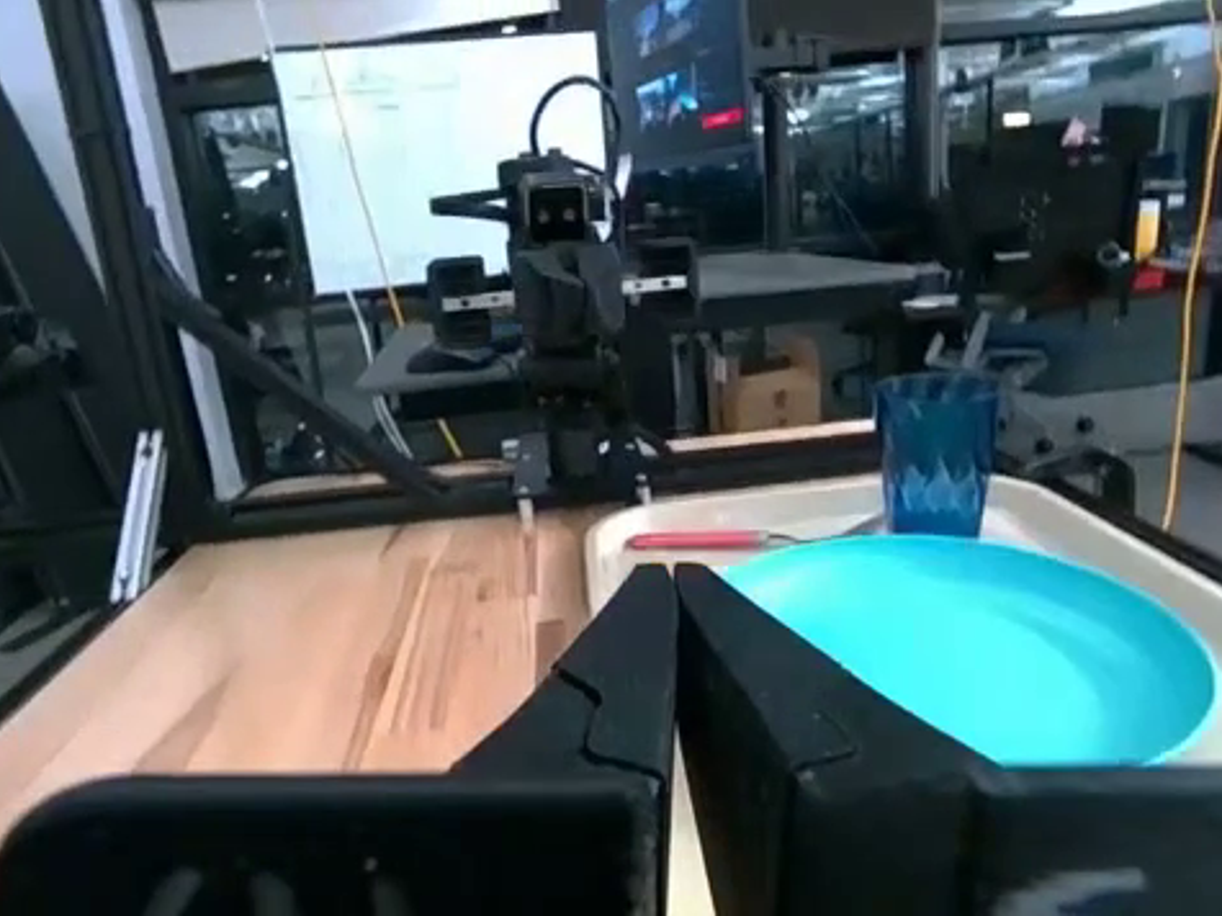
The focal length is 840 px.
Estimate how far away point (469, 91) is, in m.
2.80
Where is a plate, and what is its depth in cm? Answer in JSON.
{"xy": [971, 644], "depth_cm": 45.9}
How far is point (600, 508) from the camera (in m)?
0.75
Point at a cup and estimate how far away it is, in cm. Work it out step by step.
Pixel: (942, 454)
Edge pixels: (881, 454), (994, 454)
Span in the image = 994 - 881 = 113 px
Actual span ≈ 7.1 cm
Depth = focal length · actual span / span in the image = 840 · 7.1 / 113 = 52.8 cm
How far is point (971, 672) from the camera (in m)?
0.43
